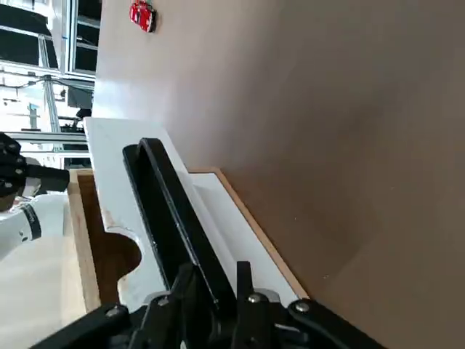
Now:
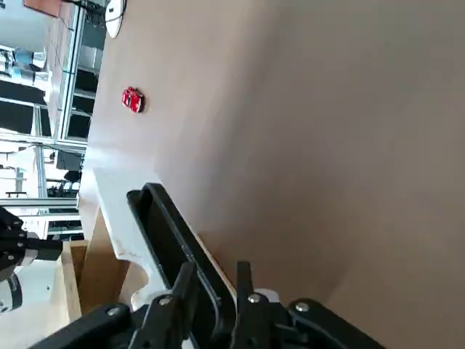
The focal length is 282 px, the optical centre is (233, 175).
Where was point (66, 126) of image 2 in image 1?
[72, 57]
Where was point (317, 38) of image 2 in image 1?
out of view
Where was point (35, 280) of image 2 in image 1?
[49, 213]
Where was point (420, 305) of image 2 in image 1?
out of view
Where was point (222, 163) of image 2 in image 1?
[251, 87]
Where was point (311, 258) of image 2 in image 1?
[361, 199]
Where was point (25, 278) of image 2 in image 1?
[40, 211]
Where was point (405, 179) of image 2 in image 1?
out of view
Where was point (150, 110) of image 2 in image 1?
[163, 28]
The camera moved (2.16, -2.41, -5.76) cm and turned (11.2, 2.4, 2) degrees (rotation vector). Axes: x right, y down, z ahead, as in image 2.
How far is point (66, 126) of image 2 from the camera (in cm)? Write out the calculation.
Match in image 1: (72, 57)
Lens distortion: small
Without the rotation = (72, 57) rotated by (-11.2, -2.4, -2) degrees = (63, 121)
Shift in y = 121 - 126 = -5 px, too small to triangulate
Depth ≈ 180.0 cm
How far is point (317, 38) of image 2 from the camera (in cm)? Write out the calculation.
Match in image 1: out of view, so can't triangulate
Depth ≈ 31.6 cm
